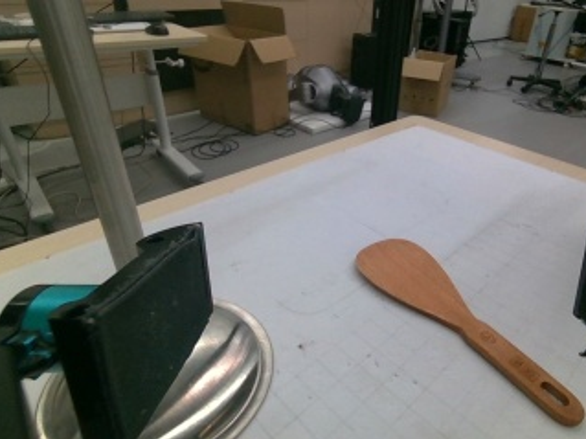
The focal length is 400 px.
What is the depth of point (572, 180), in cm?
58.8
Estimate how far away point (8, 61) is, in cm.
149.6
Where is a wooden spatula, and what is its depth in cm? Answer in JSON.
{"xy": [397, 265], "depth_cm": 38.4}
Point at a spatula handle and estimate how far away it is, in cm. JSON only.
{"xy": [542, 390], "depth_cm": 27.6}
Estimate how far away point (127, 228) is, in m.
0.208
